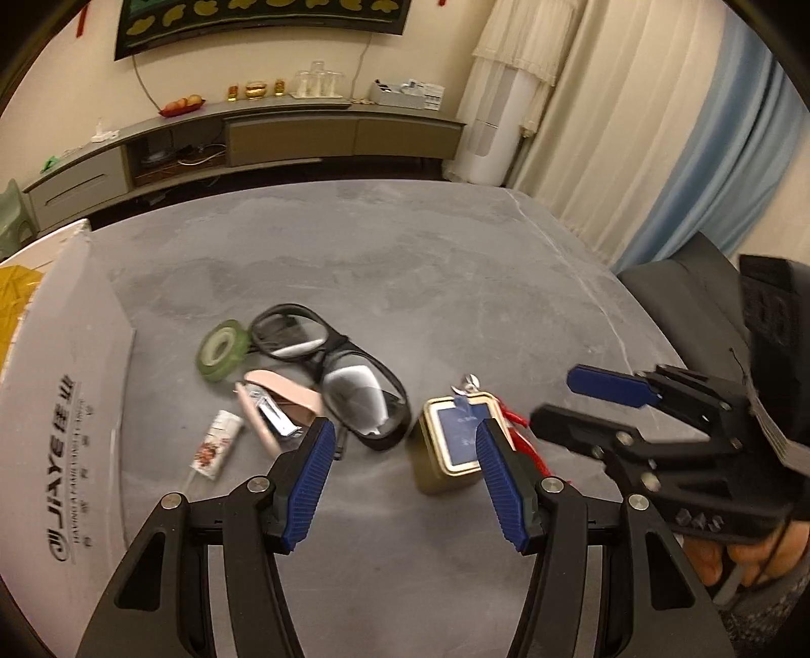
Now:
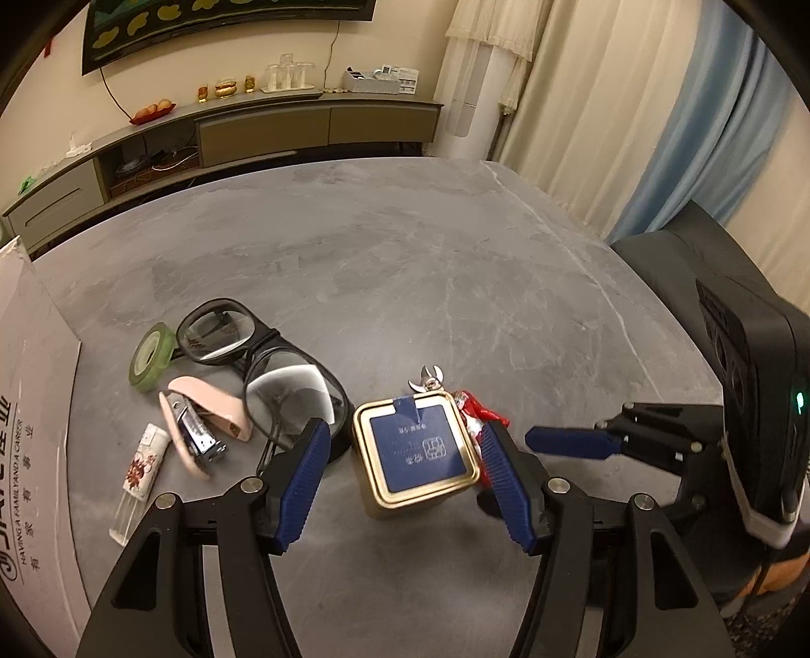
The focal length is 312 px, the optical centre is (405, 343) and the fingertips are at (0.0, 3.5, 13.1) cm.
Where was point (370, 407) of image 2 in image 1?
[436, 402]
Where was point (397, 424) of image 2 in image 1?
[457, 415]
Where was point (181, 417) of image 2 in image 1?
[260, 405]
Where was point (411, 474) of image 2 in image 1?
[467, 452]
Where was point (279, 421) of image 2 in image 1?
[346, 412]
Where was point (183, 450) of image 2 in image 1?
[265, 433]
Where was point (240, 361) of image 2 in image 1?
[312, 360]
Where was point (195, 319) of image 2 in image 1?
[261, 319]
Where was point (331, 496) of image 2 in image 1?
[389, 475]
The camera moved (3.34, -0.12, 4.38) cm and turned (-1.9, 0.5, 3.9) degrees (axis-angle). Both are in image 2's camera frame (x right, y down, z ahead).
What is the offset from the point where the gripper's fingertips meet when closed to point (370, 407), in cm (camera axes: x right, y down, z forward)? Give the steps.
Same point in image 1: (436, 402)
Lens distortion: small
Corrected for the turn = (436, 402) rotated by (1.9, -0.5, -3.9) degrees = (437, 389)
Shift in x = 437 − 370 = 67 px
Pixels from centre = 437 − 405 = 32 px
Depth = (focal length × move right − pixels from centre × move ahead) ÷ shift = (312 × 3.34 − 32 × 4.38) ÷ 67 = (1042.08 − 140.16) ÷ 67 = 901.92 ÷ 67 = 13.5 cm
Right of the camera = (x − centre x) × depth ÷ focal length = (370 − 405) × 13.5 ÷ 312 = -1.5 cm
Down from the camera = (y − centre y) × depth ÷ focal length = (407 − 343) × 13.5 ÷ 312 = 2.8 cm
From the fingertips = (right, down, depth) − fingertips = (-1.5, 2.8, 13.5) − (0.0, 3.5, 13.1) = (-1.5, -0.7, 0.4) cm
If I closed now, would that point be between the fingertips? maybe
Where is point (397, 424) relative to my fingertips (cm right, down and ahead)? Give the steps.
Same point in image 1: (457, 415)
Lens distortion: small
Corrected for the turn = (457, 415) rotated by (1.9, -0.5, -3.9) degrees = (458, 401)
Shift in x = 458 − 397 = 61 px
Pixels from centre = 458 − 405 = 53 px
Depth = (focal length × move right − pixels from centre × move ahead) ÷ shift = (312 × 3.34 − 53 × 4.38) ÷ 61 = (1042.08 − 232.14) ÷ 61 = 809.94 ÷ 61 = 13.3 cm
Right of the camera = (x − centre x) × depth ÷ focal length = (397 − 405) × 13.3 ÷ 312 = -0.3 cm
Down from the camera = (y − centre y) × depth ÷ focal length = (424 − 343) × 13.3 ÷ 312 = 3.5 cm
From the fingertips = (right, down, depth) − fingertips = (-0.3, 3.5, 13.3) − (0.0, 3.5, 13.1) = (-0.3, 0.0, 0.2) cm
If I closed now, would that point be between the fingertips? yes
